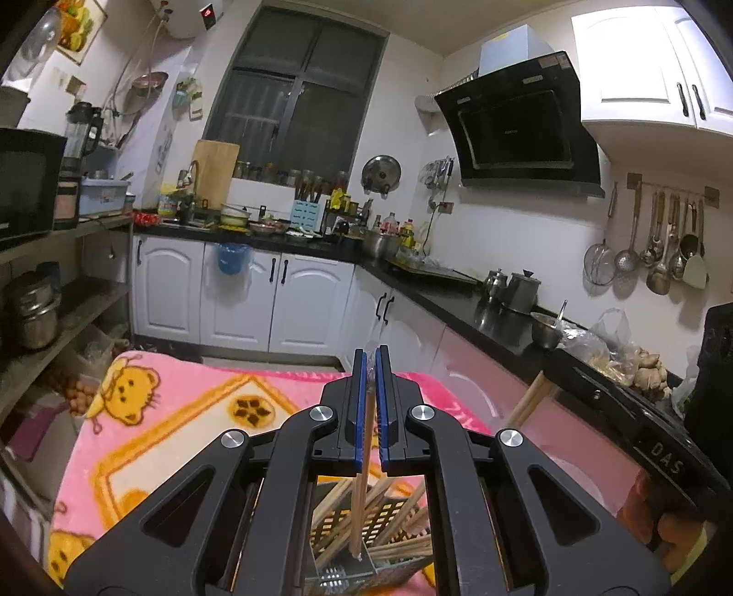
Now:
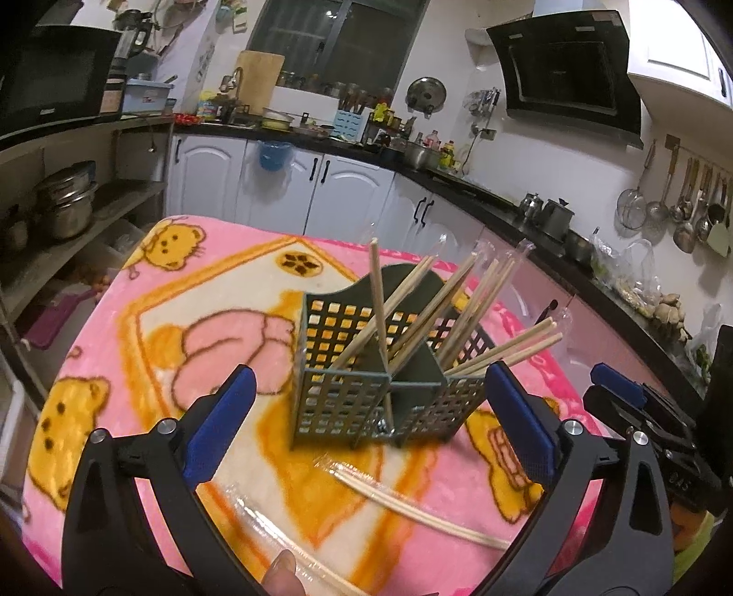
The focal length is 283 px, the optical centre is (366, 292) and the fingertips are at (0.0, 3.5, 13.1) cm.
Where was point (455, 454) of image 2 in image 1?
[411, 592]
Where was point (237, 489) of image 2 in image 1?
out of view
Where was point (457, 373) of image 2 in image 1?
[394, 549]
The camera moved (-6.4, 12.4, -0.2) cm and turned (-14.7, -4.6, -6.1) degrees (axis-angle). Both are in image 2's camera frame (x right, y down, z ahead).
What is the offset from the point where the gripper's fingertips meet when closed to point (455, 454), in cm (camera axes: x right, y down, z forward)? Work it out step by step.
In image 1: (411, 592)
Lens distortion: too large to triangulate
Depth ≈ 26.3 cm
Right of the camera ≈ 9.8 cm
Down from the camera ≈ 17.8 cm
From the fingertips = (right, down, depth) - fingertips = (9.8, 17.8, 26.3) - (0.0, 3.5, 13.1) = (9.8, 14.3, 13.2) cm
Between the fingers? no
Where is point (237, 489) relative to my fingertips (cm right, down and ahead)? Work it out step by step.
In image 1: out of view, so can't triangulate
Depth ≈ 17.1 cm
Right of the camera ≈ -10.5 cm
Down from the camera ≈ 16.1 cm
From the fingertips = (right, down, depth) - fingertips = (-10.5, 16.1, 17.1) - (0.0, 3.5, 13.1) = (-10.5, 12.6, 4.0) cm
Between the fingers? no
